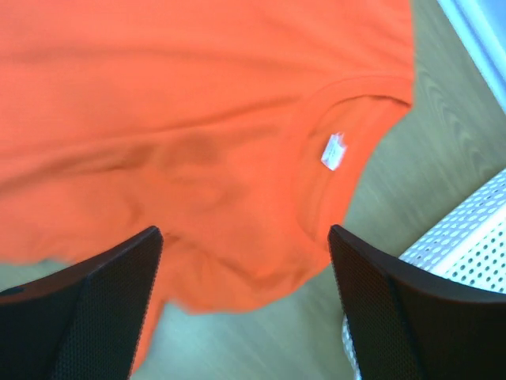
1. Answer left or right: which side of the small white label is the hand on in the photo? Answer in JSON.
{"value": "left"}
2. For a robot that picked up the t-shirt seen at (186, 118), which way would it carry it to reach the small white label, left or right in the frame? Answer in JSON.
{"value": "right"}
